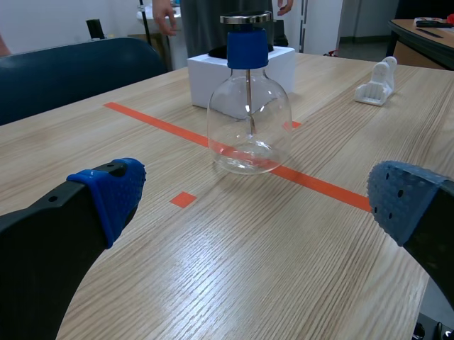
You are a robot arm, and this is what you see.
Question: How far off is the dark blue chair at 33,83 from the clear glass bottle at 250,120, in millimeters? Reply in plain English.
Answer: It's about 521 mm.

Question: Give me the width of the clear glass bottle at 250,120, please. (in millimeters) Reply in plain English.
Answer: About 91 mm.

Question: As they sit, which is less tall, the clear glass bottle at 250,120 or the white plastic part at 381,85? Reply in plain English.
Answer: The white plastic part is less tall.

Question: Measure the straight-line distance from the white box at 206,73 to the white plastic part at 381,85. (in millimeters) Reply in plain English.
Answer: roughly 288 mm

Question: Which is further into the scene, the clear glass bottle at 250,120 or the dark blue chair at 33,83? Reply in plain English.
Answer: The dark blue chair, by depth.

